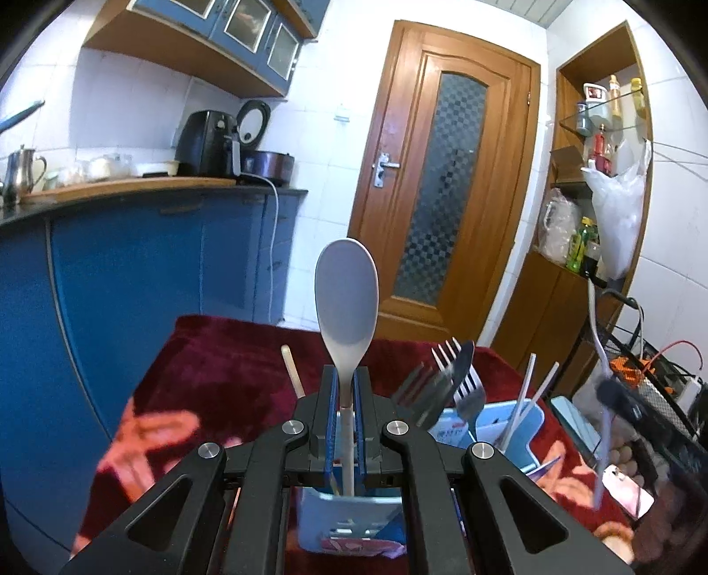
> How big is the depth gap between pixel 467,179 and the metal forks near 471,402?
~1.002 m.
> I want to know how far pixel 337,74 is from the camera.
~1.074 m.
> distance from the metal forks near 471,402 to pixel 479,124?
~1.434 m.
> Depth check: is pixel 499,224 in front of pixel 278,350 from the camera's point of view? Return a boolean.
False
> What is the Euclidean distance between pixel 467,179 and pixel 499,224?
~0.285 m.
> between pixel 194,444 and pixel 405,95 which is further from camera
Pixel 405,95.
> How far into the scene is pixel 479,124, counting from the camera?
~1.047 m.
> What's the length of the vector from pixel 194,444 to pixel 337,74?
~1.606 m.
